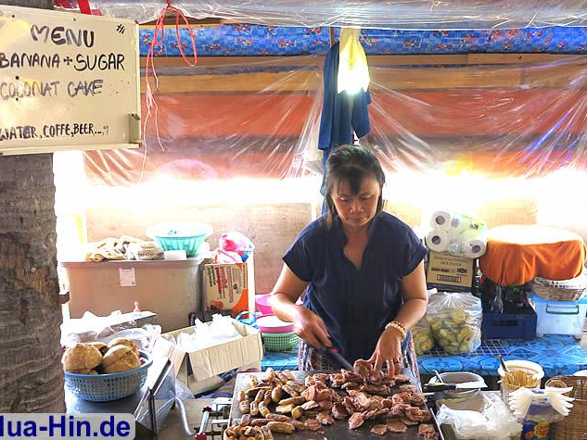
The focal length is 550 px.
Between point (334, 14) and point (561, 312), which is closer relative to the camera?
point (334, 14)

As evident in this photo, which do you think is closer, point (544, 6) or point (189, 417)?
point (189, 417)

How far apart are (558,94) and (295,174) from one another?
2589 millimetres

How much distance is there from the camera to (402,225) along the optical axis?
2616 millimetres

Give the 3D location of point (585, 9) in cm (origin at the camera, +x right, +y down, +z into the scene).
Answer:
(167, -120, 324)

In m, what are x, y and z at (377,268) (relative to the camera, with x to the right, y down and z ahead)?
(0.38, 0.22, 2.53)

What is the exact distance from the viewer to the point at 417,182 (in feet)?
17.9

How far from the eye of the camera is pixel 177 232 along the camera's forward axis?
4.89 meters

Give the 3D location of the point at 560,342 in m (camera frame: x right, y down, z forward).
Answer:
(2.27, 1.04, 4.81)

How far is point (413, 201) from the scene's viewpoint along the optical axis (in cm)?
557

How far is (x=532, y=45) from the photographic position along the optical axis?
5280 millimetres

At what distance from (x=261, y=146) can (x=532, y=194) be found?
274cm

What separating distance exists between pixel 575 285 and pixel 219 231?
324 centimetres

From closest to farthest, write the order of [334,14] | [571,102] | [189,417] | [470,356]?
1. [189,417]
2. [334,14]
3. [470,356]
4. [571,102]

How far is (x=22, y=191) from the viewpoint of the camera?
1.11 meters

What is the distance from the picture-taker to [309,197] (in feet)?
18.1

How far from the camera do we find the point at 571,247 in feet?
15.3

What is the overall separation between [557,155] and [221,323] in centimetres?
366

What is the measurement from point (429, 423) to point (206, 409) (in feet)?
2.78

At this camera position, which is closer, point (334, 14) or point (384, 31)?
point (334, 14)

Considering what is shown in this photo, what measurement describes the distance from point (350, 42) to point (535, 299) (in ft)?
8.95

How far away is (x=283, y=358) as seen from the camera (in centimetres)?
464

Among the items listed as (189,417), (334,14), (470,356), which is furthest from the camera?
(470,356)
